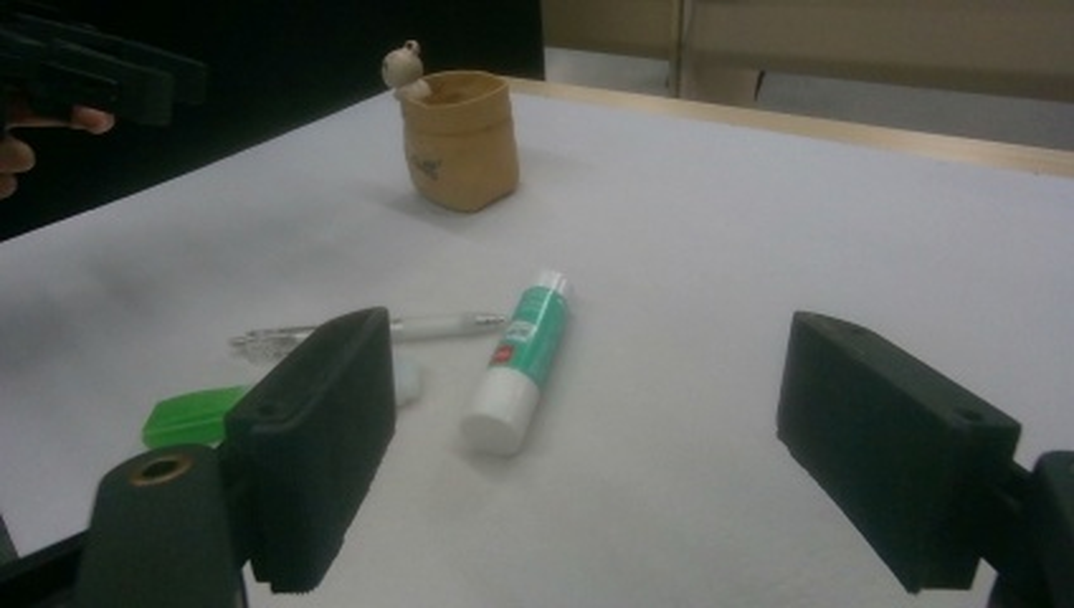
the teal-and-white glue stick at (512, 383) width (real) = 0.9 in.
